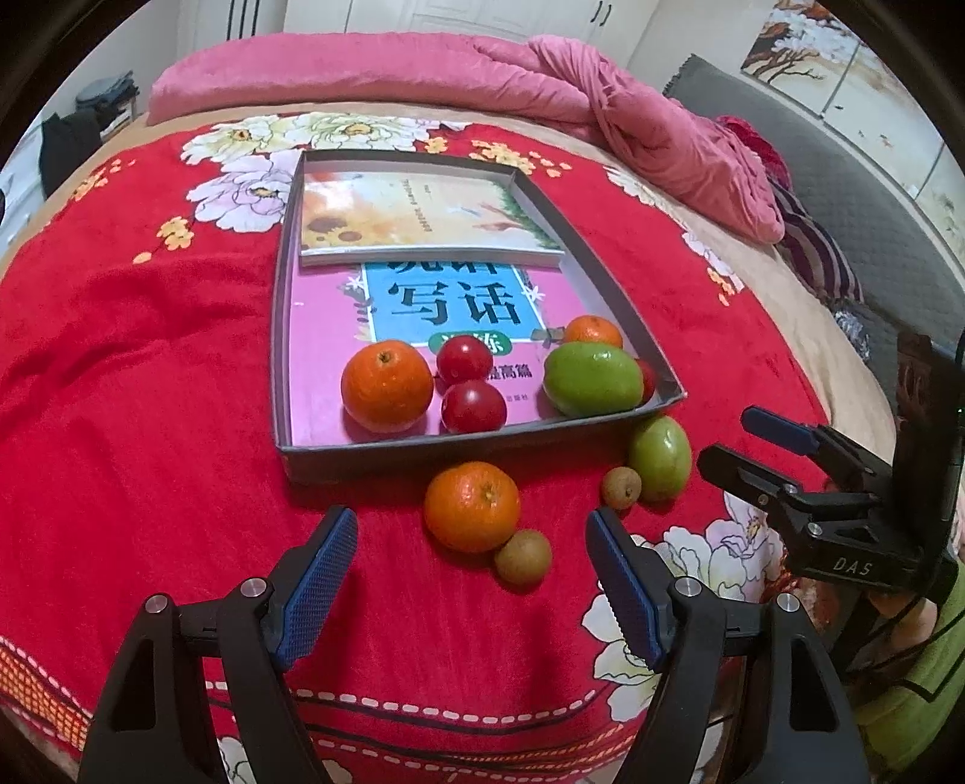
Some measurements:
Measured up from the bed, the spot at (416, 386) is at 3.5 centimetres.
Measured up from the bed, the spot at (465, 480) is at 2.4 centimetres.
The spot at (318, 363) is 0.0 centimetres above the bed.
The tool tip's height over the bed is 3.6 centimetres.
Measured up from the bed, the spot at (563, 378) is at 2.8 centimetres.
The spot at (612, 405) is 3.3 centimetres above the bed.
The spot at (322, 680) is 0.0 centimetres above the bed.
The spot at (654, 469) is 1.7 centimetres above the bed.
